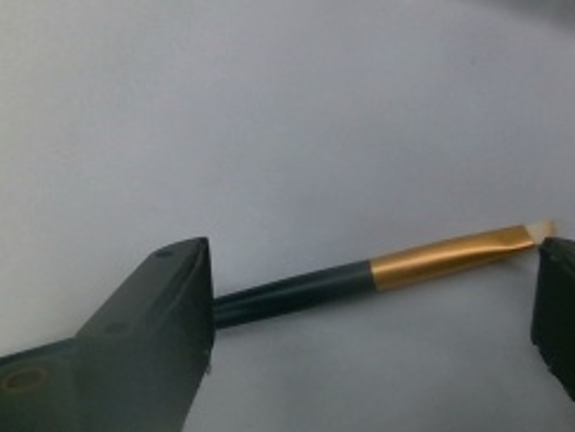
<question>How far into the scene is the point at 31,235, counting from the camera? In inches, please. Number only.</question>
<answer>5.7</answer>
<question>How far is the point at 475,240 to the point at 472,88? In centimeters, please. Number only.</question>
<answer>3.9</answer>
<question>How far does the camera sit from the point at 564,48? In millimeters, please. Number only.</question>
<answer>118</answer>
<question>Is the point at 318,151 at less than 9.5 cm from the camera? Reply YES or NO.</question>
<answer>NO</answer>
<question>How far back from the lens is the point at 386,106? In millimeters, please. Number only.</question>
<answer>127</answer>
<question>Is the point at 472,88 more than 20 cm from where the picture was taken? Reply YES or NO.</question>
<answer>NO</answer>
